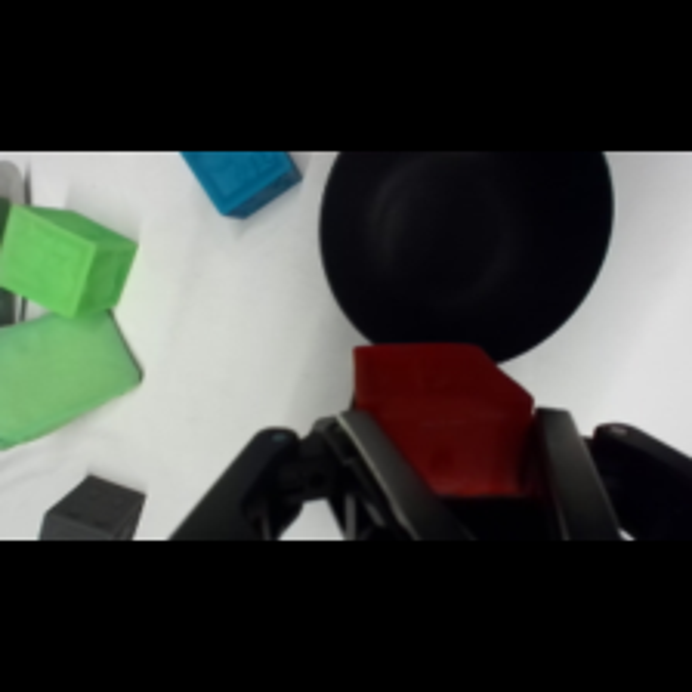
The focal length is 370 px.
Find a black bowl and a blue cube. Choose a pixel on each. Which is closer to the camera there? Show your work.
Black bowl: at (492, 251), depth ~ 28.7 cm
Blue cube: at (239, 183), depth ~ 23.4 cm
Compare the depths: 23.4 < 28.7
Closer to the camera: blue cube
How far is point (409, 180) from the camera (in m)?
0.276
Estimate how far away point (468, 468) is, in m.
0.120
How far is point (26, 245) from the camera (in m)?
0.247
